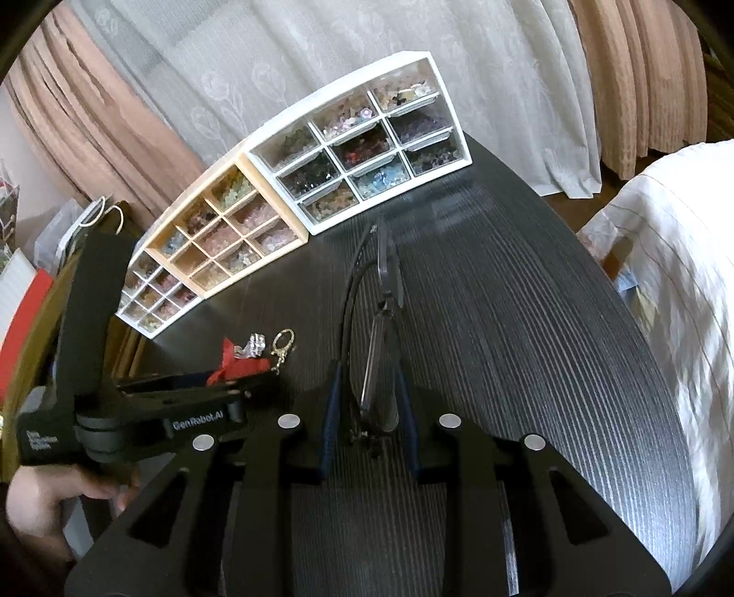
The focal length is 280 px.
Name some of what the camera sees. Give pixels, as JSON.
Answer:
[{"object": "white bed", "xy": [666, 257]}]

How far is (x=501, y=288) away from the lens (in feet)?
0.51

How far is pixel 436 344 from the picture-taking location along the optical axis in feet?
0.51

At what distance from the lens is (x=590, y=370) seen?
0.343 ft

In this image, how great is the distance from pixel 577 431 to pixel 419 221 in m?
0.19

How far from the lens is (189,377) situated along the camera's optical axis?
0.18 metres

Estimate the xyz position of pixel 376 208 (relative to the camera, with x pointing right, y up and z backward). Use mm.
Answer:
(8, 86, -266)

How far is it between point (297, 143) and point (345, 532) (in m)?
0.28

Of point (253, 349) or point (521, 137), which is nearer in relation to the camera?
point (253, 349)

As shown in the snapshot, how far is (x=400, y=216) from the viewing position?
241mm

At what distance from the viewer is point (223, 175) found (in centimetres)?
22.1

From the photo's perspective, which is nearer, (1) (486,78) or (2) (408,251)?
(2) (408,251)

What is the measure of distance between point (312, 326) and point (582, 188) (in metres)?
1.01

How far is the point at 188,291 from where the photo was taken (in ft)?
1.10

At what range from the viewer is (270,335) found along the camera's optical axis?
23.0 centimetres

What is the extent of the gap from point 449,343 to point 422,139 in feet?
0.60

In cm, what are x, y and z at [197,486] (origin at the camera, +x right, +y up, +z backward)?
(-4.2, -4.7, -4.9)
